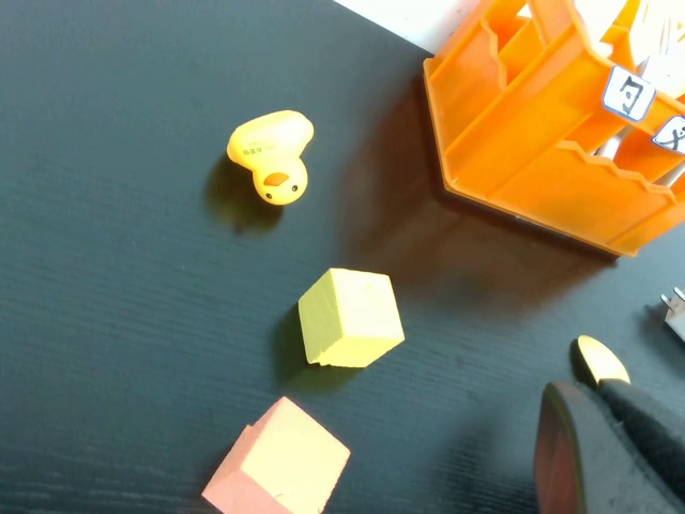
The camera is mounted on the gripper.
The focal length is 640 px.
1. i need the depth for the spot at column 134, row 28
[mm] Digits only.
389
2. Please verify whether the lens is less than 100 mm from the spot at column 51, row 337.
no
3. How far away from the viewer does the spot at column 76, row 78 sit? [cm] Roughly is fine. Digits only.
34
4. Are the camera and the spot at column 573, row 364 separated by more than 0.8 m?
no
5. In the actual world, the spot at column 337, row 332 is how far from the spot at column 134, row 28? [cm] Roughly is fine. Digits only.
23
